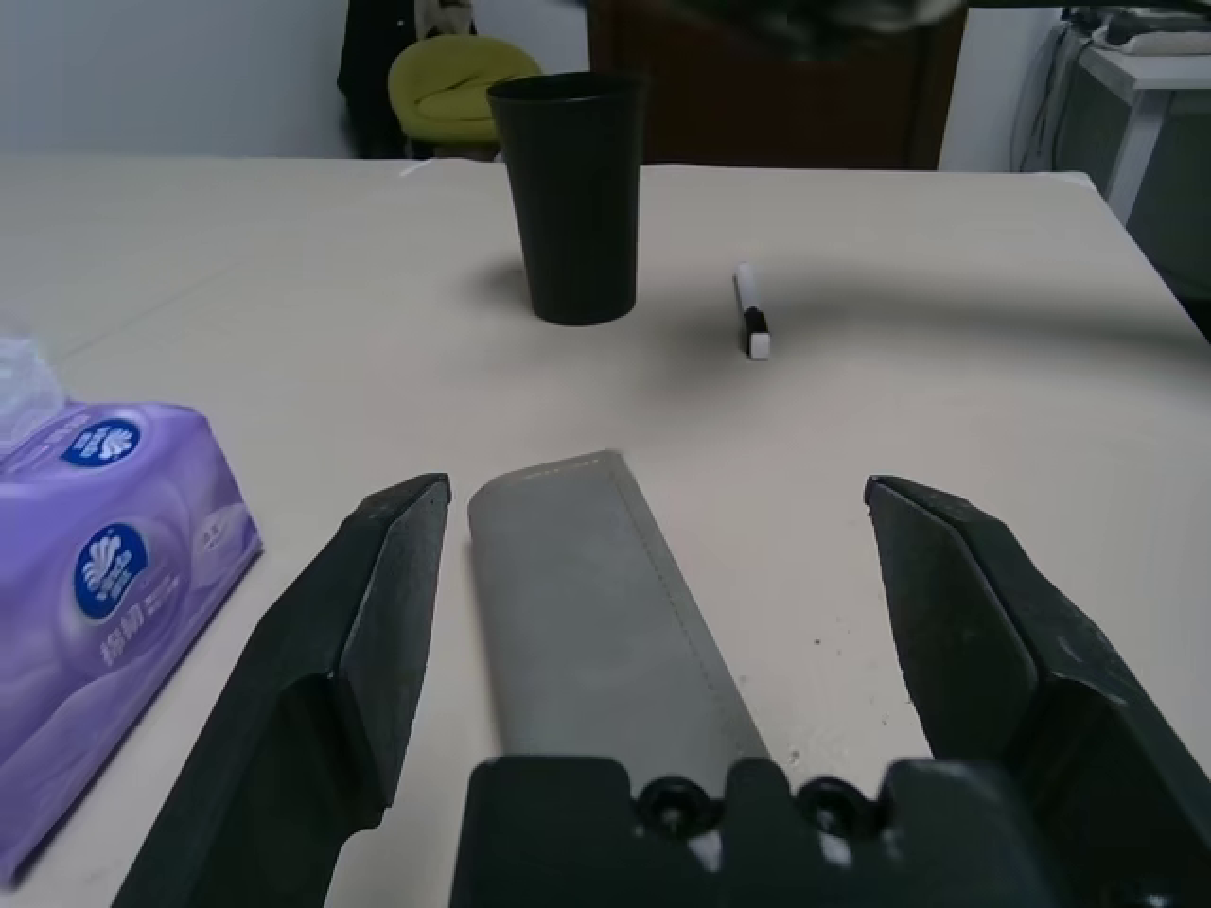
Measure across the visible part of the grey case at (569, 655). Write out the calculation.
Real size: about 6.0 cm
Edges: (495, 691), (692, 596)
Size in the image = sqrt((692 - 495)^2 + (691 - 596)^2) = 219 px
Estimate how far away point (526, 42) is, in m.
2.145
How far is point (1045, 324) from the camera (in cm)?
37.9
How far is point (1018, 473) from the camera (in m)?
0.279
